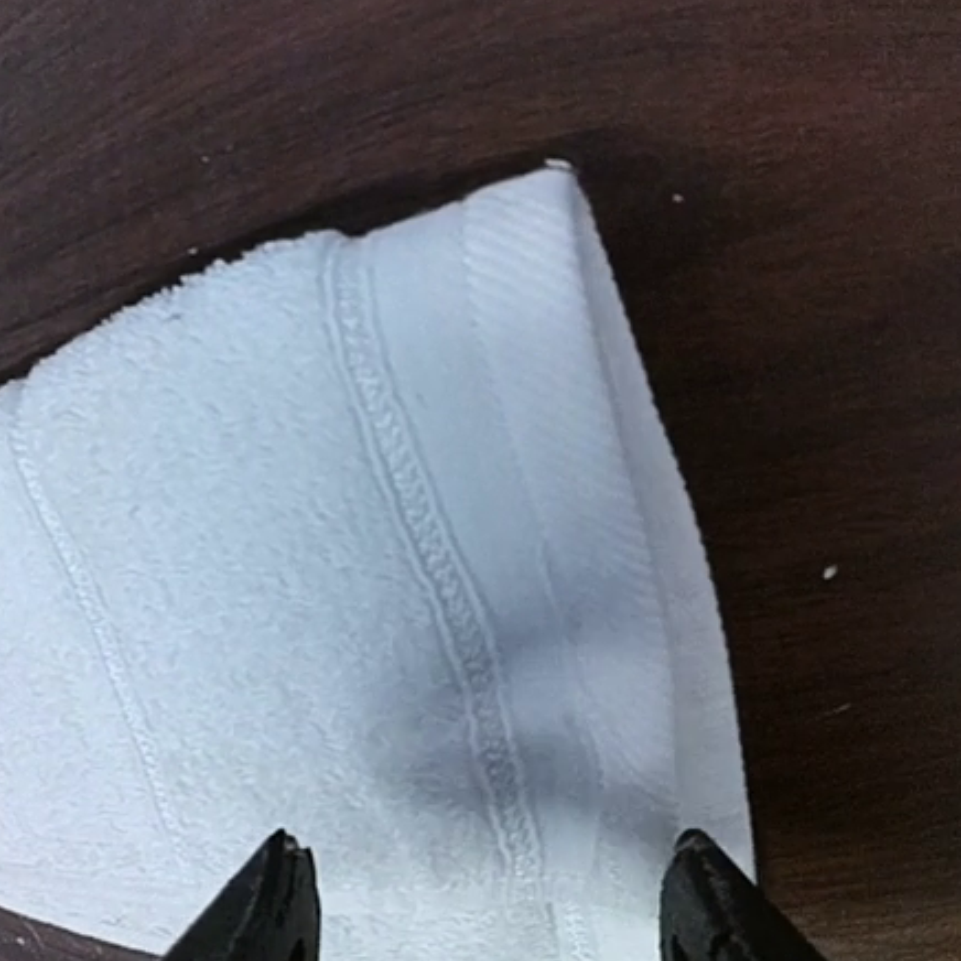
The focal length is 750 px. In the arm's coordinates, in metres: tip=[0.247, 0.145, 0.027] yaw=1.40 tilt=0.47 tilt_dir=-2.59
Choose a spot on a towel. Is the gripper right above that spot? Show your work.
Towel: at (318, 554)
Spot straight below the gripper: (509, 833)
Offset right in the image ≈ -0.027 m
Offset up in the image ≈ 0.043 m
Image right, in the arm's axes = (cos(yaw), sin(yaw)) = (cos(1.40), sin(1.40)) = (0.170, 0.985)
Image up, in the arm's axes = (-sin(yaw), cos(yaw)) = (-0.985, 0.170)
Move = offset right * image right + offset up * image up = -0.027 * (0.170, 0.985) + 0.043 * (-0.985, 0.170) = (-0.047, -0.019) m
Target = tip + move = (0.247, 0.145) + (-0.047, -0.019) = (0.200, 0.126) m
Distance to move = sqrt((-0.047)^2 + (-0.019)^2) = 0.051 m
Lined up (within 0.02 m)? 0.051 >= 0.02, so no
